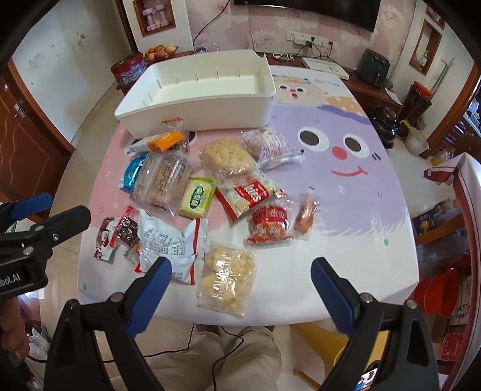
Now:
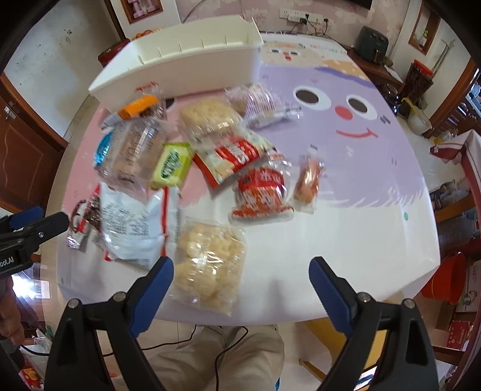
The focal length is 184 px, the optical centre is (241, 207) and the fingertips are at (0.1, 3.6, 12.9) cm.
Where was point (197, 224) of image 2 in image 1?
[220, 247]
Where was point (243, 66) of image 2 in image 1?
[257, 112]
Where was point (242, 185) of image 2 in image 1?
[256, 219]
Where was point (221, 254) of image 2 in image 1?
[238, 270]
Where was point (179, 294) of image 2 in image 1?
[206, 299]
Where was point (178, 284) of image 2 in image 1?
[205, 292]
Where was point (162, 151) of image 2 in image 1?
[188, 184]
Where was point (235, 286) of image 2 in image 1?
[248, 294]
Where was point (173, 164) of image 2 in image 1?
[198, 196]
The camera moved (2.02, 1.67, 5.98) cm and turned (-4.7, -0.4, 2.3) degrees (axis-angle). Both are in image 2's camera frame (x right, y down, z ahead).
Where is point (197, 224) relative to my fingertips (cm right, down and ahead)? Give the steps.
Same point in image 1: (220, 247)
Lens distortion: small
Corrected for the turn = (220, 247) rotated by (4.7, 0.4, -2.3) degrees = (223, 232)
Parallax in x = 223 - 197 = 26 px
Pixels from centre = 223 - 241 = -18 px
Depth = (focal length × move right - pixels from centre × move ahead) / parallax = (184 × 2.02 - (-18) × 5.98) / 26 = (371.68 - (-107.64)) / 26 = 479.32 / 26 = 18.4 cm
Right of the camera = (x - centre x) × depth / focal length = (197 - 241) × 18.4 / 184 = -4.4 cm
Down from the camera = (y - centre y) × depth / focal length = (224 - 207) × 18.4 / 184 = 1.7 cm
From the fingertips = (right, down, depth) - fingertips = (-4.4, 1.7, 18.4) - (0.1, 3.6, 12.9) = (-4.5, -1.9, 5.5) cm
Would the fingertips close on that exact spot? no
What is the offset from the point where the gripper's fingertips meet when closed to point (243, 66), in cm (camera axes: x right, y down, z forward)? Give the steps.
Same point in image 1: (257, 112)
Lens distortion: too large to triangulate
Depth ≈ 21.3 cm
Right of the camera ≈ 0.3 cm
Down from the camera ≈ -20.7 cm
From the fingertips = (right, down, depth) - fingertips = (0.3, -20.7, 21.3) - (0.1, 3.6, 12.9) = (0.2, -24.3, 8.4) cm
Would the fingertips close on that exact spot? no
